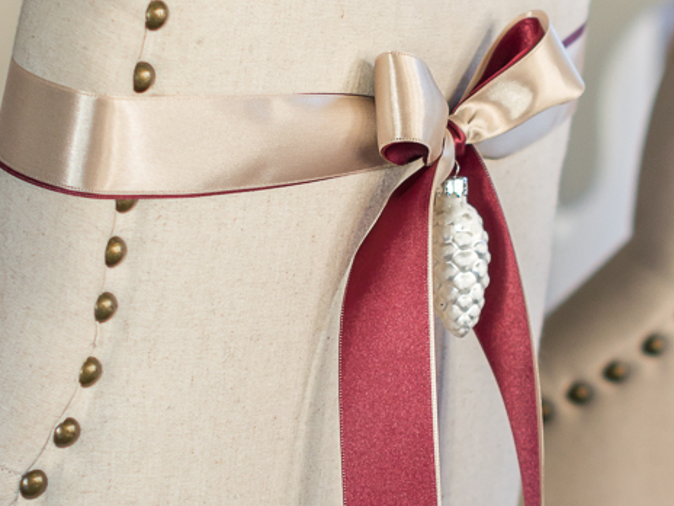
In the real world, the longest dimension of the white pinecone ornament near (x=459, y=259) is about 0.07 meters.
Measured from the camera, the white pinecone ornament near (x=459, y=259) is 1.73 meters away.
